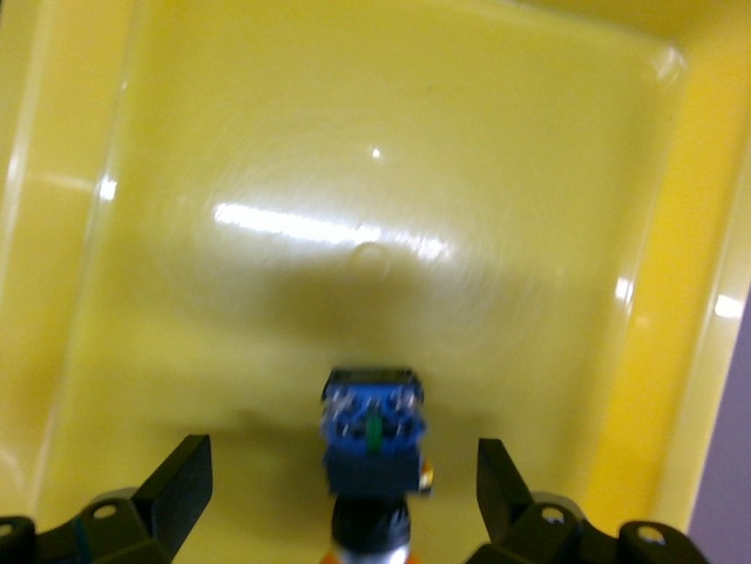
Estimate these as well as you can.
jaws-to-yellow tray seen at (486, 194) translation - Right by 54 mm, up by 93 mm, forward by 29 mm.
